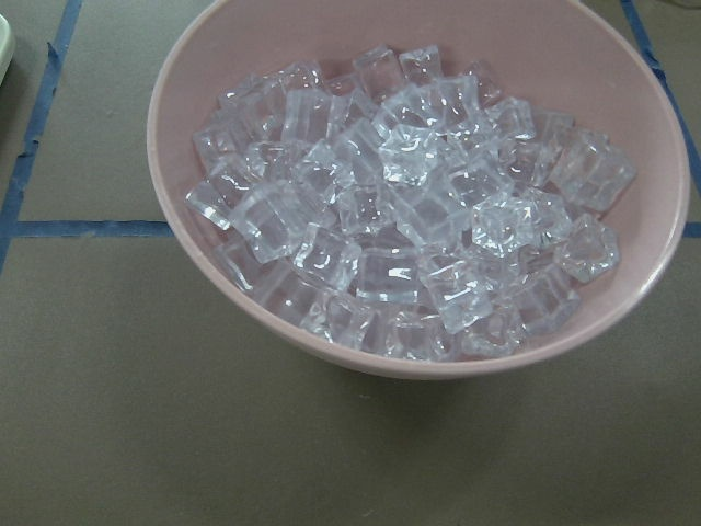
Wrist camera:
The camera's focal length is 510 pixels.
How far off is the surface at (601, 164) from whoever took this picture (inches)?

Around 8.6 in.

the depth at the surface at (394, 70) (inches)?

Looks like 10.1 in.

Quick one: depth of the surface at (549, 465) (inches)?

Roughly 9.2 in from the viewpoint.

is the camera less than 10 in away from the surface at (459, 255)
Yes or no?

yes

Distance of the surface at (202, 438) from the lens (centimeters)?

Its depth is about 23.0 cm.

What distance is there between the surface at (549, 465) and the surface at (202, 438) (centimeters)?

About 15.9 cm, straight-line.

